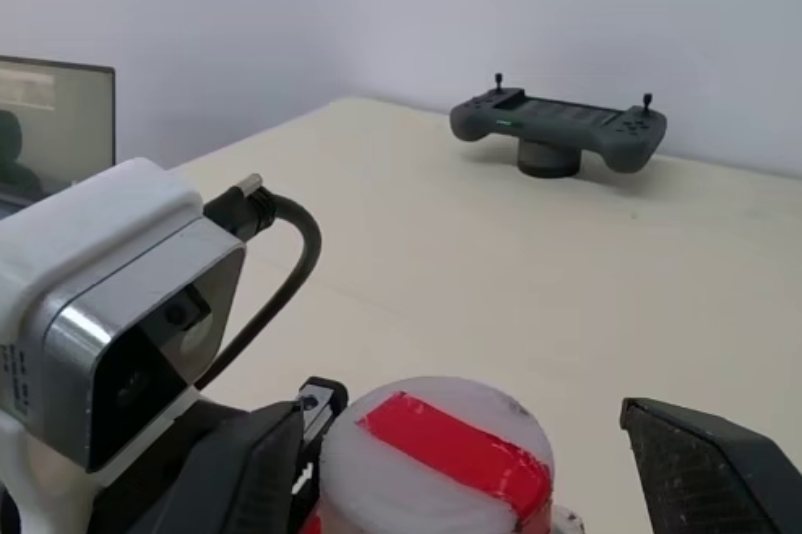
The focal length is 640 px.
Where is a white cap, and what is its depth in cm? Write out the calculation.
Pixel: (427, 460)
Edges: (322, 501), (549, 501)
Span in pixels = 549 - 322 = 227 px
Physical span ~ 3.6 cm
Depth = focal length * physical span / span in pixels = 640 * 3.6 / 227 = 10.1 cm
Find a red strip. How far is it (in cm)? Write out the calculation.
Pixel: (463, 452)
Edges: (395, 394), (548, 532)
Span in pixels = sqrt((548 - 395)**2 + (532 - 394)**2) = 206 px
Physical span ~ 3.5 cm
Depth = focal length * physical span / span in pixels = 640 * 3.5 / 206 = 10.9 cm
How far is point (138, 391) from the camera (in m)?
0.126
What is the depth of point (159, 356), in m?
0.124
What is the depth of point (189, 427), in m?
0.155
